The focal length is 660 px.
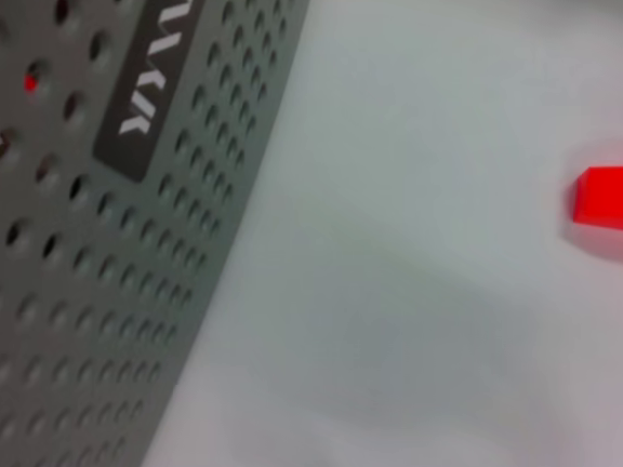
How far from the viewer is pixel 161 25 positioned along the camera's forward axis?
0.115 m

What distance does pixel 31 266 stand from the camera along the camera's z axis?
10.1cm

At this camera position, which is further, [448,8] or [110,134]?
[448,8]

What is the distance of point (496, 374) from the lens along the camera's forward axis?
0.656 ft

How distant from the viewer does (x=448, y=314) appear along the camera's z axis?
205mm

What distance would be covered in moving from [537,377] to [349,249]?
0.068 metres

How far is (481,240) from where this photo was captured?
208 mm

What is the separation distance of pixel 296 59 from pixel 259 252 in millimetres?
68

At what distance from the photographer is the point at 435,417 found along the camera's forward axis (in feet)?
0.653

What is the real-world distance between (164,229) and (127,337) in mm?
25

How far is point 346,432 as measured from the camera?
0.200 meters

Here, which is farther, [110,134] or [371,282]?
[371,282]

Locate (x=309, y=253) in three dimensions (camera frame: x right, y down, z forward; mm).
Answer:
(-1, 6, 213)

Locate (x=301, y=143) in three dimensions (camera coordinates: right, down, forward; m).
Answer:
(-0.003, -0.030, 0.221)

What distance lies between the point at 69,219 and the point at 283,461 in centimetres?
12.2

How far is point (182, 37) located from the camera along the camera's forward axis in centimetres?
12.4

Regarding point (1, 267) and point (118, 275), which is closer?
point (1, 267)

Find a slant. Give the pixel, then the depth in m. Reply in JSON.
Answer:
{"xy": [157, 67], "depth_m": 0.118}
